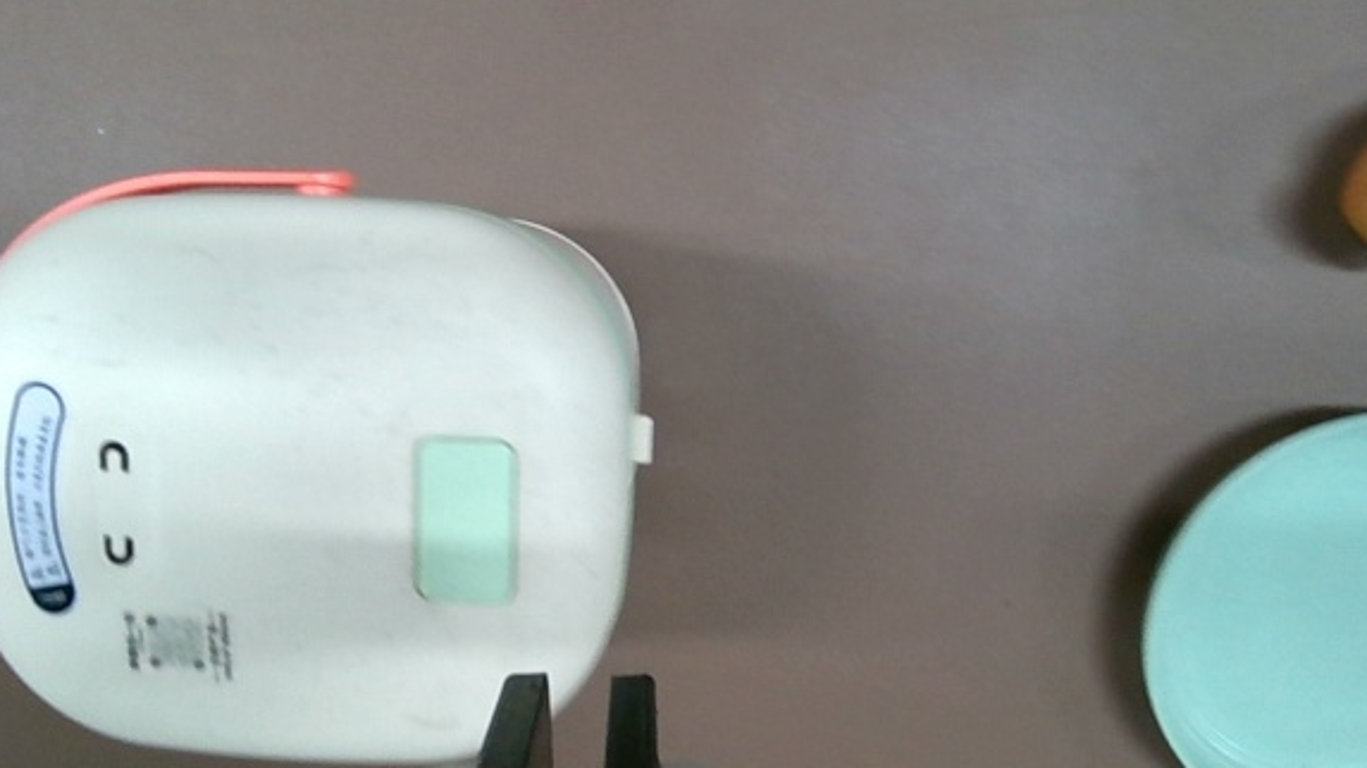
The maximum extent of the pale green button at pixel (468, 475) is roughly 1.7 inches.
